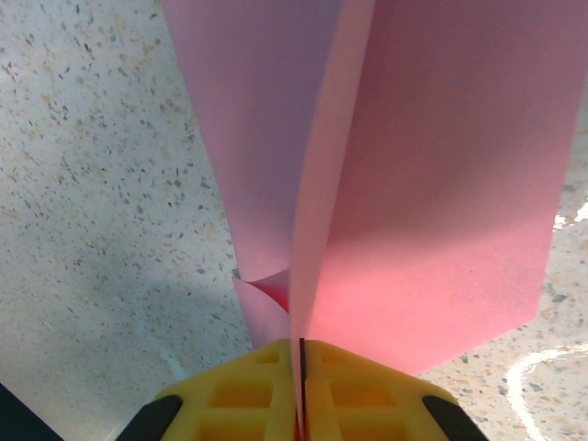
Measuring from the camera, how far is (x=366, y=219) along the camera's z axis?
101mm

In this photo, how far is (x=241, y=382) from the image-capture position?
0.07m

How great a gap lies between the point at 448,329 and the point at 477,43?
0.08 m

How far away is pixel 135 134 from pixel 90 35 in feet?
0.10

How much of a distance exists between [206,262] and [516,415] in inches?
4.84

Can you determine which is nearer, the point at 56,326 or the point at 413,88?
the point at 413,88

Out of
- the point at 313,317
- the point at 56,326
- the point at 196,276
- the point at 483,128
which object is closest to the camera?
the point at 483,128

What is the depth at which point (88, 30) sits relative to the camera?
4.32 inches

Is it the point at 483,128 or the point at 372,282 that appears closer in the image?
the point at 483,128

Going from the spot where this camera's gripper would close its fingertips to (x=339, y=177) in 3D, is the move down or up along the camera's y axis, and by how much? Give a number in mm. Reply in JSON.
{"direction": "up", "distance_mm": 47}

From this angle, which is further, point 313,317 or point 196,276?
point 196,276

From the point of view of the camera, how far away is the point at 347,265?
0.367ft

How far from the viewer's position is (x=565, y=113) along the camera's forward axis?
0.07 m

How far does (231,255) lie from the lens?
137 millimetres

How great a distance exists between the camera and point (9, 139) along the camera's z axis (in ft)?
0.53

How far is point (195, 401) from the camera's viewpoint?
61mm

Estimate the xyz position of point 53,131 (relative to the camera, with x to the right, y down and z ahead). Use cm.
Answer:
(-9.8, -3.7, 14.4)

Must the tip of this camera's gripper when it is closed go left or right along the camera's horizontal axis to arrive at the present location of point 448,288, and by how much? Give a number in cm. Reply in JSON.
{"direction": "right", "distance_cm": 4.3}

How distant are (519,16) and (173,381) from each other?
24.4 cm

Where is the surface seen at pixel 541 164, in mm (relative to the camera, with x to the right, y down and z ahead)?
(53, -13, 77)

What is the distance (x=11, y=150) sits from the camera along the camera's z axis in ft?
0.54

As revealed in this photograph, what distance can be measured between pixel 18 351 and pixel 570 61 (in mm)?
466

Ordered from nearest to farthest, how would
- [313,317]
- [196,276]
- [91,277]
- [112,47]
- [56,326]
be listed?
[112,47] → [313,317] → [196,276] → [91,277] → [56,326]

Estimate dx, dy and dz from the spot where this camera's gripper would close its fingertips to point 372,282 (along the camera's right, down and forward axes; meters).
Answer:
(0.023, -0.017, 0.019)

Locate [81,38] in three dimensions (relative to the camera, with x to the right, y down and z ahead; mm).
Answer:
(-68, -59, 113)

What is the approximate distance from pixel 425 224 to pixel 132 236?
125mm

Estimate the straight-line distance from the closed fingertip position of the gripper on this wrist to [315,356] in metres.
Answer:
0.02
